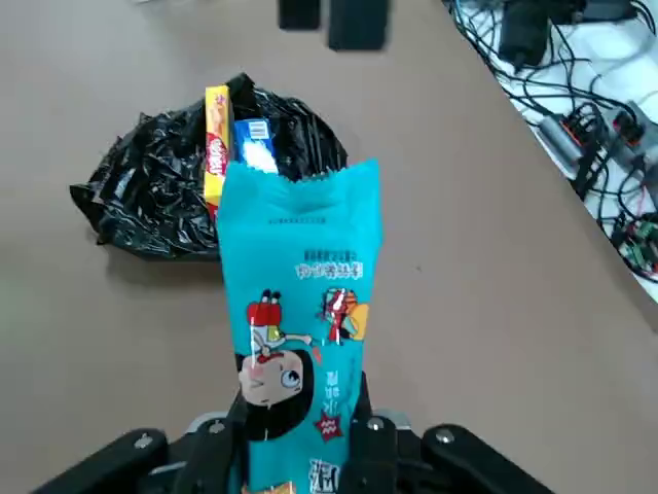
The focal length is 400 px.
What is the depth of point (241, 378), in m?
0.116
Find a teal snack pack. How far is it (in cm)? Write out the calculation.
Position in the image: (300, 242)
Edge pixels: (231, 329), (365, 326)
Size in the image = √((365 − 231)² + (329 − 326)²) = 134 px
Real size ≈ 3.9 cm
Depth = focal length × real size ÷ size in the image = 400 × 3.9 ÷ 134 = 11.6 cm
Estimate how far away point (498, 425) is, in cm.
49.2
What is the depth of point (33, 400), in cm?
49.2
